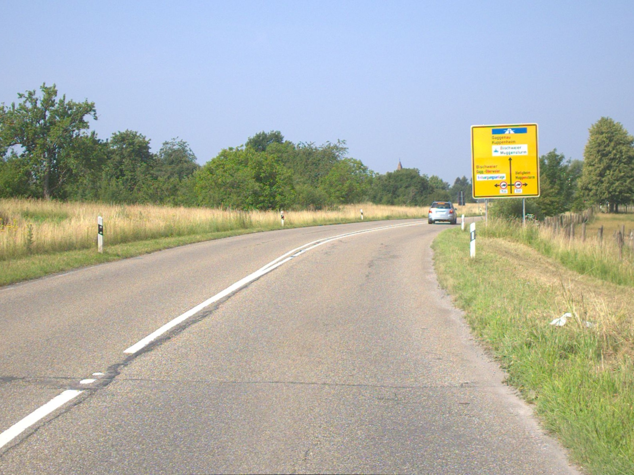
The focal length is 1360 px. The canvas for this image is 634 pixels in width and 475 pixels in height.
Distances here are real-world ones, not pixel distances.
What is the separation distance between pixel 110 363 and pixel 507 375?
12.6 ft

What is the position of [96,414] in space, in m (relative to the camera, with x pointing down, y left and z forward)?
(1.29, 1.62, 9.94)

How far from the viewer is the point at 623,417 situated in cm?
898

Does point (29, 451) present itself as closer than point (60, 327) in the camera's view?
Yes

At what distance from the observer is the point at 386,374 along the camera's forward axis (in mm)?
13112

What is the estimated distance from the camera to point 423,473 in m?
8.07

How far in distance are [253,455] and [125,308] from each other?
11399 millimetres

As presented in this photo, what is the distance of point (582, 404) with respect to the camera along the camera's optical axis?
9.79 m

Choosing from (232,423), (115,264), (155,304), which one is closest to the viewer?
(232,423)

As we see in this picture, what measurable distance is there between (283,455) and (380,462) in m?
0.61

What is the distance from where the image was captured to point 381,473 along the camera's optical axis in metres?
8.09

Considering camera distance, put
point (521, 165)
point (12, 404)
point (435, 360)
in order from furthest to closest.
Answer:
point (521, 165), point (435, 360), point (12, 404)

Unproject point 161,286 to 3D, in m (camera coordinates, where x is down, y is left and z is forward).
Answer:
(0.88, 2.80, 24.45)

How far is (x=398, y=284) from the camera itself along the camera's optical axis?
88.8 feet

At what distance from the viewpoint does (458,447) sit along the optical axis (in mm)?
9070

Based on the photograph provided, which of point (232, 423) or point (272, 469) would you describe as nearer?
point (272, 469)

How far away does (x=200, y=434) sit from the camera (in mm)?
9187

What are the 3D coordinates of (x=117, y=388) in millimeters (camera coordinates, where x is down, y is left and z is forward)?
(1266, 1682, 11424)

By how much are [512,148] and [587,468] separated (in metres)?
56.4

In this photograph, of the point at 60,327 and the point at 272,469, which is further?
the point at 60,327

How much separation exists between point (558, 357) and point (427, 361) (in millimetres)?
2152

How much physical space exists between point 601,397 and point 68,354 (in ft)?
19.8

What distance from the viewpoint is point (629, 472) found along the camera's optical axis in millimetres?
7554
